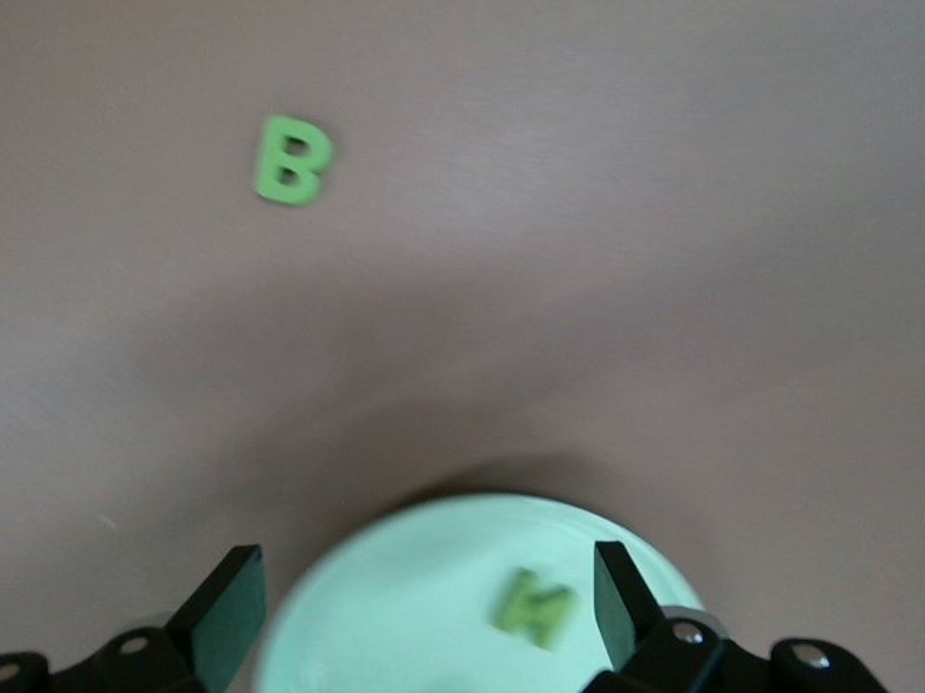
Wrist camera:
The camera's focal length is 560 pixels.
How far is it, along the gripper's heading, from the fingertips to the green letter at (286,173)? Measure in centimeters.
7.2

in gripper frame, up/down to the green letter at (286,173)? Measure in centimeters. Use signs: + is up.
12.2

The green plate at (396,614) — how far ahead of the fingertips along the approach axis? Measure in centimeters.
8.2

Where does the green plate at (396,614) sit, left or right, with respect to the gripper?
left

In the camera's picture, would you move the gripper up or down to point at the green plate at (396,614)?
down

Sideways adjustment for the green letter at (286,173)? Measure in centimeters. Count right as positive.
-5.9

